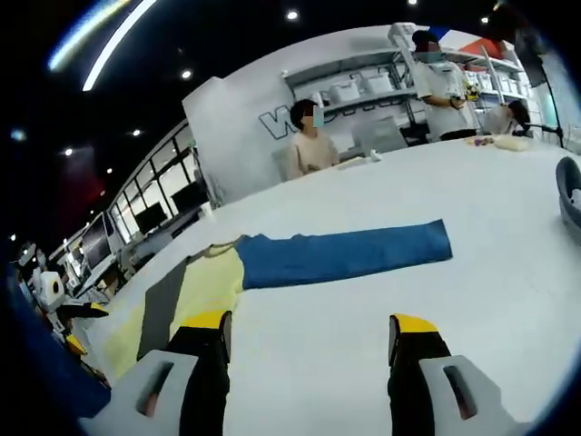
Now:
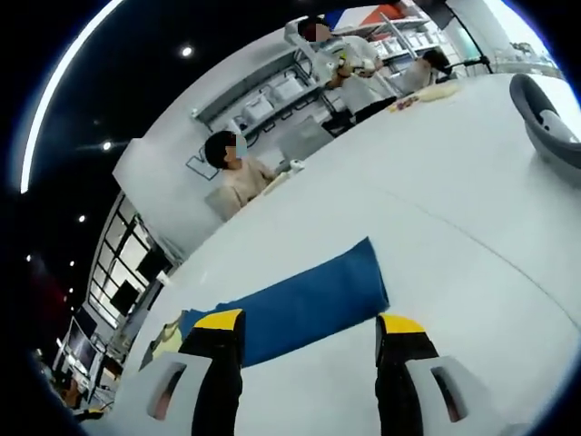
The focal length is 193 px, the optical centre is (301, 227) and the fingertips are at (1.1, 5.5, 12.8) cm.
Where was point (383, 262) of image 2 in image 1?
[451, 237]
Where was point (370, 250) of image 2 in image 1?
[443, 227]
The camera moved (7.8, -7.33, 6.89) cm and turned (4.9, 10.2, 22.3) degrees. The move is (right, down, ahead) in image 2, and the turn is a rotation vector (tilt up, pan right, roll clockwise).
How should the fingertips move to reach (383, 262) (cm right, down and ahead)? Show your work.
Same point in image 1: (451, 237)
Lens distortion: too large to triangulate
Depth: about 16.9 cm
Right of the camera: about 7.7 cm
Down from the camera: about 3.4 cm
From the fingertips = (right, down, depth) - fingertips = (7.7, 3.4, 16.9) - (1.1, 5.5, 12.8) = (6.6, -2.1, 4.1) cm
Between the fingers? no
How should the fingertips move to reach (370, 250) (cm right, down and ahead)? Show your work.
Same point in image 1: (443, 227)
Lens distortion: too large to triangulate
Depth: about 19.0 cm
Right of the camera: about 7.2 cm
Down from the camera: about 2.3 cm
From the fingertips = (right, down, depth) - fingertips = (7.2, 2.3, 19.0) - (1.1, 5.5, 12.8) = (6.1, -3.2, 6.2) cm
Between the fingers? no
